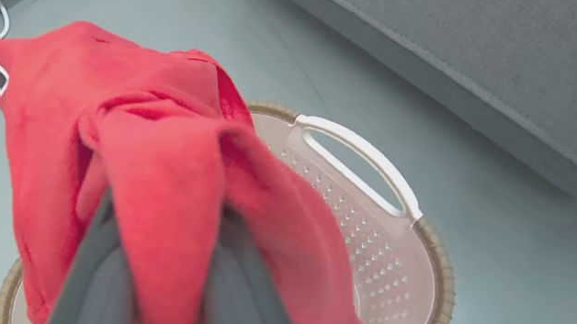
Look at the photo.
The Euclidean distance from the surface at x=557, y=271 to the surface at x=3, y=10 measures 76 cm.
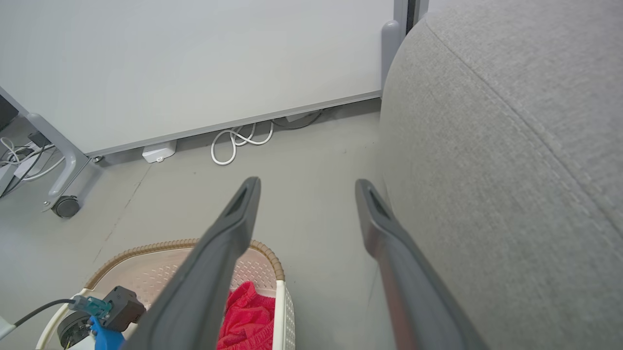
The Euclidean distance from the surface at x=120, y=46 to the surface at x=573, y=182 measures 73 cm.
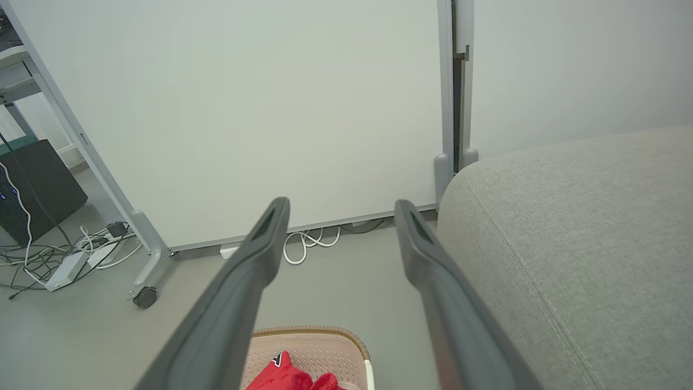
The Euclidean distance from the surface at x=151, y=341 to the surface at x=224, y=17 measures 83 cm.
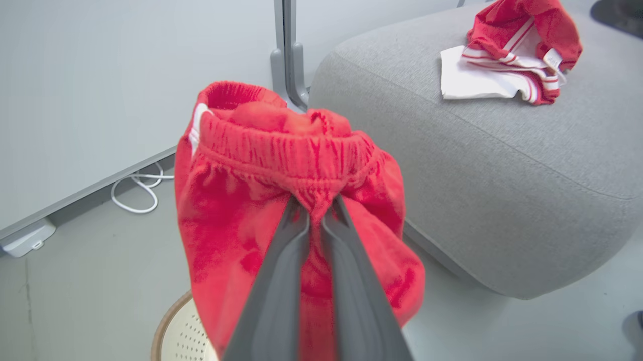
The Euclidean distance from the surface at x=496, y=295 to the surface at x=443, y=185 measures 32 cm.
